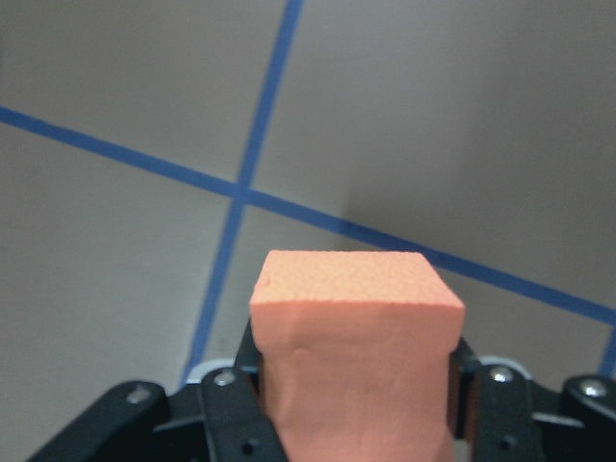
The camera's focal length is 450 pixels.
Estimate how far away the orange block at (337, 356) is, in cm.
13.1
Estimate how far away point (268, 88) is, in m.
0.277
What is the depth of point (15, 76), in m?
0.288
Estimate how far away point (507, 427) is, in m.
0.086
